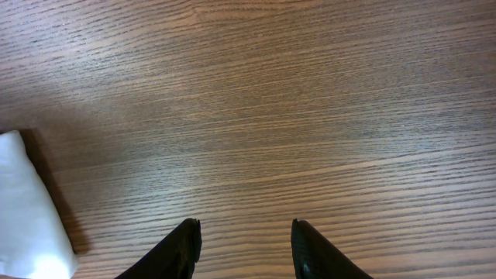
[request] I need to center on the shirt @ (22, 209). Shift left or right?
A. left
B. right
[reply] A.
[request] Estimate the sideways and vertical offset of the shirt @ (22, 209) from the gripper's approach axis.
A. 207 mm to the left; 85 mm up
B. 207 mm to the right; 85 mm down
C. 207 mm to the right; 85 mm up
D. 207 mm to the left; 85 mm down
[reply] D.
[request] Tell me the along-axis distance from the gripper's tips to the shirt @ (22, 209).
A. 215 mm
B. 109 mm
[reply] B.
